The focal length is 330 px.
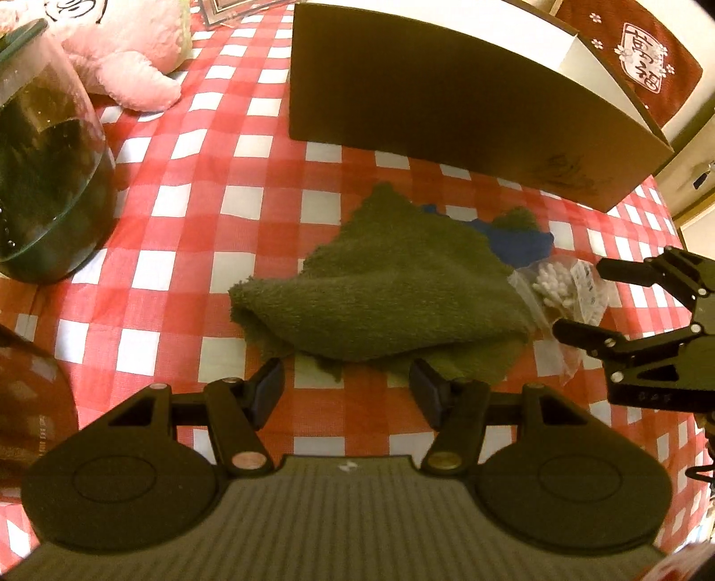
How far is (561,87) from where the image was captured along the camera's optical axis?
16.5cm

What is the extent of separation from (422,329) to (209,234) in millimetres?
146

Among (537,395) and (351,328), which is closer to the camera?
(537,395)

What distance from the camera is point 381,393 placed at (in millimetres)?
183

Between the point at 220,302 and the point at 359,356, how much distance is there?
90mm

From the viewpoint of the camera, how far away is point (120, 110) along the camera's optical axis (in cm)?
24.0

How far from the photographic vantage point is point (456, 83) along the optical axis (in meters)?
0.184

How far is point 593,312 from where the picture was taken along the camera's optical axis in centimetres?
20.0

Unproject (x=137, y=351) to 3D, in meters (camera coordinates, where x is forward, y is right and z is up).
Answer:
(0.170, -0.126, -0.040)

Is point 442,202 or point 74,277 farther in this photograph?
point 442,202

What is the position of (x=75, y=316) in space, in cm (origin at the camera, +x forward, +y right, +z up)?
(16.9, -18.2, -2.2)

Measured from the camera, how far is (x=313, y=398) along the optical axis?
0.177 metres

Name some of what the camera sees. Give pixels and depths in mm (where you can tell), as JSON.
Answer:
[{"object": "folded olive-green terry towel", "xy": [380, 286], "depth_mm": 177}, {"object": "pink plush toy", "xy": [125, 67], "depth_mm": 187}, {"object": "red-and-white checked tablecloth", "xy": [179, 197], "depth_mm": 214}, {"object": "dark green glass jar", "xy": [45, 170]}, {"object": "blue cloth", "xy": [519, 244], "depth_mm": 238}]

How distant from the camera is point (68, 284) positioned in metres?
0.175

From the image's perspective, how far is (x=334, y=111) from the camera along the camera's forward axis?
220mm

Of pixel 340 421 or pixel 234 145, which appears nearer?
pixel 340 421

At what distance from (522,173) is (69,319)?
375mm

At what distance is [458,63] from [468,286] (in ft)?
0.467
